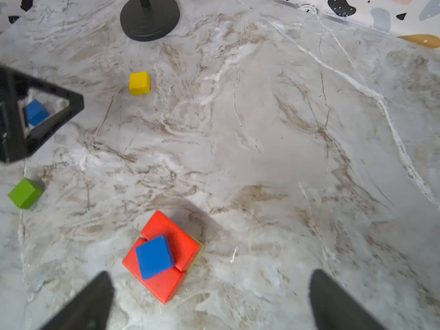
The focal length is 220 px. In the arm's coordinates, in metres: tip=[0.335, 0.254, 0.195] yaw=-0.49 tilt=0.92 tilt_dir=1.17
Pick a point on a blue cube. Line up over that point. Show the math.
Blue cube: pixel (156, 256)
Going straight down, the gripper lands at: (227, 272)
Error right in the picture ≈ -0.065 m
Error up in the picture ≈ 0.015 m
Picture right, in the arm's axes = (cos(yaw), sin(yaw)) = (cos(-0.49), sin(-0.49)) = (0.882, -0.471)
Picture up, in the arm's axes = (-sin(yaw), cos(yaw)) = (0.471, 0.882)
Move = error right · picture right + error up · picture up = -0.065 · (0.882, -0.471) + 0.015 · (0.471, 0.882) = (-0.050, 0.044) m
Goal = tip + move = (0.335, 0.254) + (-0.050, 0.044) = (0.285, 0.298) m
Length of the move = √((-0.050)² + 0.044²) = 0.067 m
Lined up before moving (within 0.02 m)? 0.067 ≥ 0.02, so no
